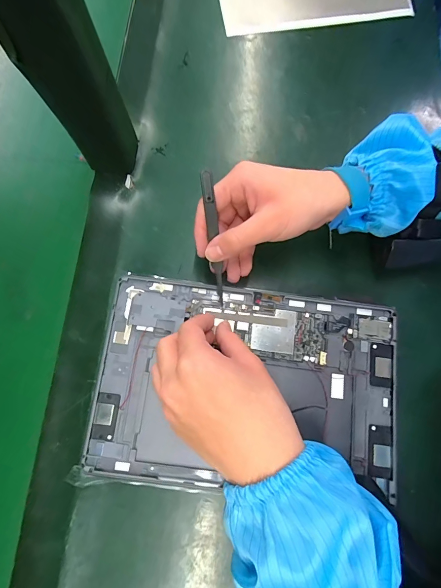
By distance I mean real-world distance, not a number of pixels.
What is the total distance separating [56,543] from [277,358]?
245 mm

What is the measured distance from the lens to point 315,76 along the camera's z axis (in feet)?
1.263

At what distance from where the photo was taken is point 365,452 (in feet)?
0.888

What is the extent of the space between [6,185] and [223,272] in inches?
11.13

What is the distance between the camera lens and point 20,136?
375 mm

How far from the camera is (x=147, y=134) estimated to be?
1.165 feet

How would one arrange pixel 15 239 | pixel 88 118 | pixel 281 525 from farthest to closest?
pixel 15 239
pixel 88 118
pixel 281 525

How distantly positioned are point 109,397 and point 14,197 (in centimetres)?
26.0

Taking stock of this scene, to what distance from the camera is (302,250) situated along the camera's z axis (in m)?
0.335

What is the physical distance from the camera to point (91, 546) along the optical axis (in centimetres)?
27.2

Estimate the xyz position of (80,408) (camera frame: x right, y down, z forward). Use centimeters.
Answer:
(-12.8, 10.4, 29.3)

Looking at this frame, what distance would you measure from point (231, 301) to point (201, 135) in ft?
0.659

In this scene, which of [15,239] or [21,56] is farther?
[15,239]

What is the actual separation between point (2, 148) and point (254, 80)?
304 mm

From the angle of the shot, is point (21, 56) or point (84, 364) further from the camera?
point (84, 364)

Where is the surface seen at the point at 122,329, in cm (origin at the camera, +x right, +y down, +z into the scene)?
(-8.8, 3.2, 28.8)

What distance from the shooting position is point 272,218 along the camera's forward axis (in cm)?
25.0

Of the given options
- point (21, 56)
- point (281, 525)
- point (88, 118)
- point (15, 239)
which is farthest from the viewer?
point (15, 239)

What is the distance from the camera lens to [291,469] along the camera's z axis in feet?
0.586

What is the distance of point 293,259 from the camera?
1.112 ft

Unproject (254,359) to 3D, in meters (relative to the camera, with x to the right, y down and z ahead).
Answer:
(0.024, 0.047, 0.228)

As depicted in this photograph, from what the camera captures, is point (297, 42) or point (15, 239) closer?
point (15, 239)

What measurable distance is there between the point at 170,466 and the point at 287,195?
237 mm
